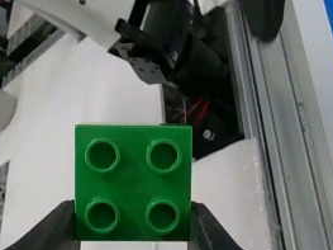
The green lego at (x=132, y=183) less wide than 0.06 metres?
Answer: yes
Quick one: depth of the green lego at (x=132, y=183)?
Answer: roughly 13.1 centimetres
